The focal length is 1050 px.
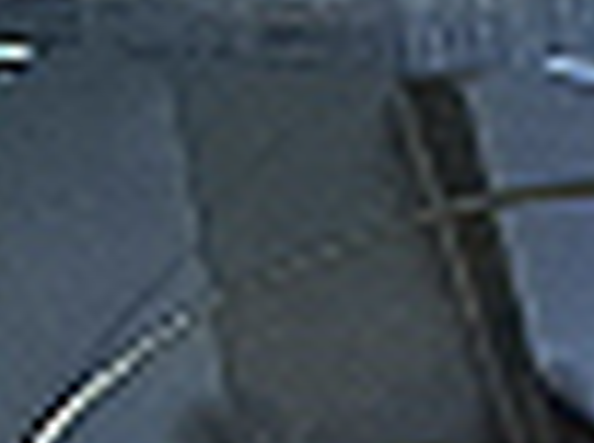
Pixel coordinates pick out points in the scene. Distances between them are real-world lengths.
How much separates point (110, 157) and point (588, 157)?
32.9 centimetres

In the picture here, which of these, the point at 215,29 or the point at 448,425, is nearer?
the point at 448,425

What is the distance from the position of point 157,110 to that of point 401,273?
0.188 metres

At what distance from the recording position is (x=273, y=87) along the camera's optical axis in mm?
669

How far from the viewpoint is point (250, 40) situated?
3.159ft

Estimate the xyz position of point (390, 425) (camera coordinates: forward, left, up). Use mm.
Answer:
(612, -51, -116)

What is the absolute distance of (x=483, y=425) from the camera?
64.7 cm

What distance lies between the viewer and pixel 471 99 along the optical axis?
0.690 meters

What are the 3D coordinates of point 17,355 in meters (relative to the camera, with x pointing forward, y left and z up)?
(0.484, 0.133, -0.064)

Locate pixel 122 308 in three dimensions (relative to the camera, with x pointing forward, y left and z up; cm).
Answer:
(52.1, 8.8, -4.4)

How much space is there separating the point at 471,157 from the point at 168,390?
0.264m

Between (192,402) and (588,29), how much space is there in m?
0.827

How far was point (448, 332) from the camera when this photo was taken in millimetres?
660

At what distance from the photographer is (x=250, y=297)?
0.597 metres

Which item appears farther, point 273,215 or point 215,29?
point 215,29

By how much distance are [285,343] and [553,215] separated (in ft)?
0.642

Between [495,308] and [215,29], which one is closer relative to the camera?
[495,308]

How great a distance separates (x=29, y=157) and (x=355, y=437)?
0.784 feet

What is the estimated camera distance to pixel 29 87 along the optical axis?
0.532m

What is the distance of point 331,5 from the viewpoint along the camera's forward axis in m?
1.025

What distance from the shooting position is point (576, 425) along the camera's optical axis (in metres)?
0.637
